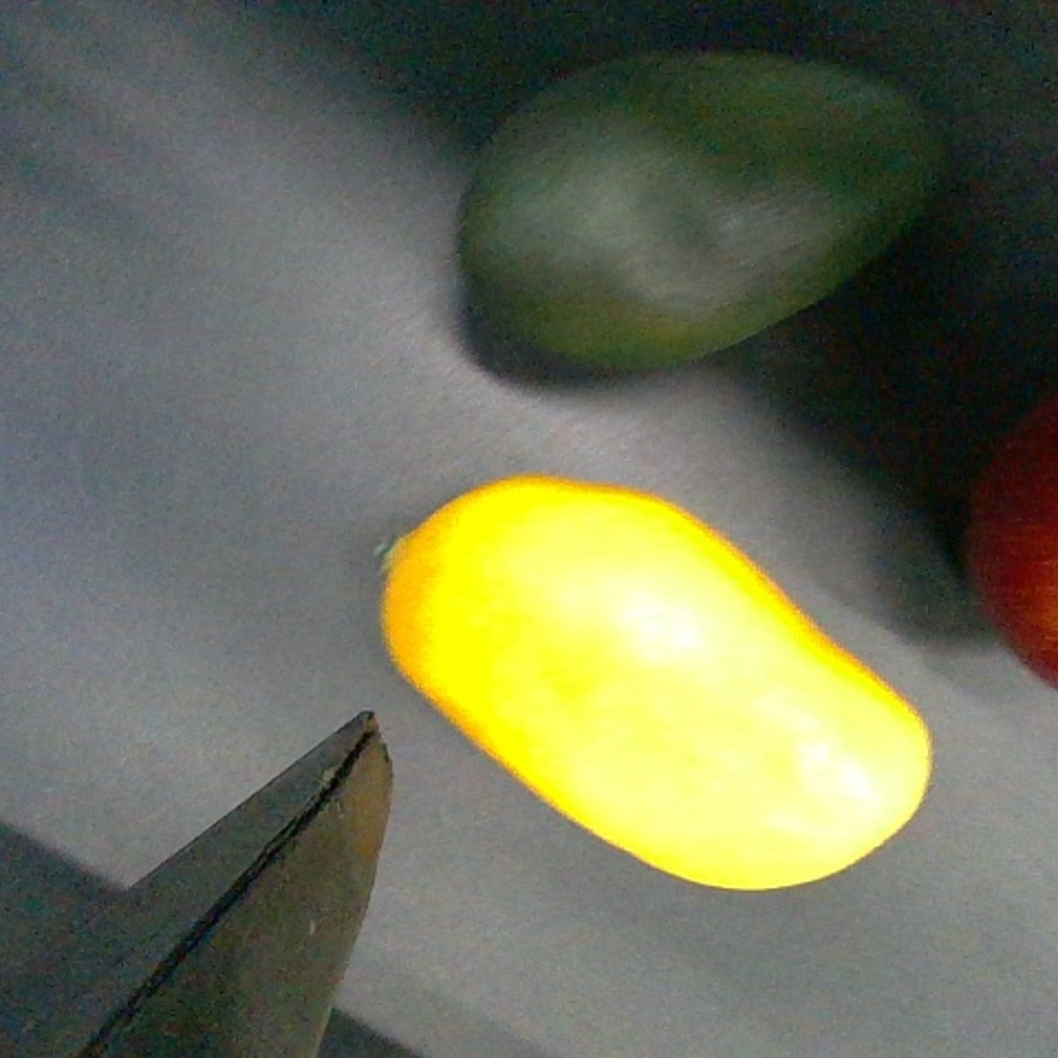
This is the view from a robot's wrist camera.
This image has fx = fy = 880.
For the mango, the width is 63 millimetres.
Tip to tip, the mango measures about 110 millimetres.
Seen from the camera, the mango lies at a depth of 160 millimetres.
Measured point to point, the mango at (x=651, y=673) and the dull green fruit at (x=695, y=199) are 83 millimetres apart.
